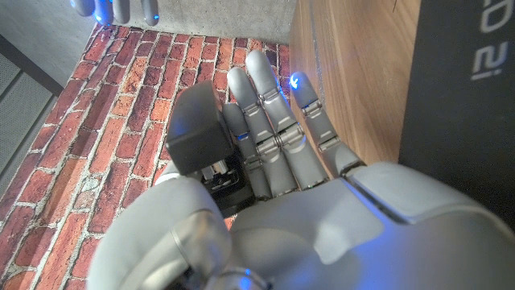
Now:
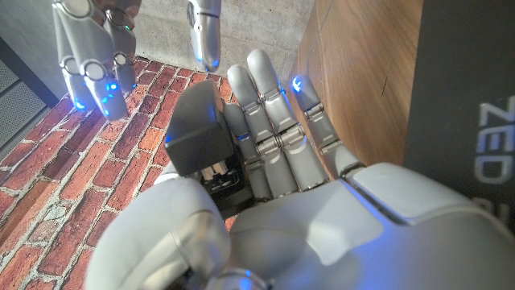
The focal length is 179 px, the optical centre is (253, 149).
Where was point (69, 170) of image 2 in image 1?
[92, 147]
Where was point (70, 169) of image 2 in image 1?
[92, 146]
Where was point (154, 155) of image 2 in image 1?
[166, 125]
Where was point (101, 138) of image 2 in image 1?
[114, 114]
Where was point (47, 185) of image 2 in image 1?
[77, 162]
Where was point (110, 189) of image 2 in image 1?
[133, 160]
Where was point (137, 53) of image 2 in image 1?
[130, 23]
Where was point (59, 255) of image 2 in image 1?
[102, 218]
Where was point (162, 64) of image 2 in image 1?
[157, 33]
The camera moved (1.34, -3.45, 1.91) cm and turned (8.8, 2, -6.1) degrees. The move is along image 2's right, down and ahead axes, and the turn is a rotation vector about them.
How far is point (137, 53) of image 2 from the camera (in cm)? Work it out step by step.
Match in image 1: (130, 23)
Lens distortion: small, but non-square pixels can throw off triangulation
Estimated depth ≈ 87.6 cm
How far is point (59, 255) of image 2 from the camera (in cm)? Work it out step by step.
Match in image 1: (102, 218)
Lens distortion: small, but non-square pixels can throw off triangulation
Estimated depth ≈ 43.6 cm
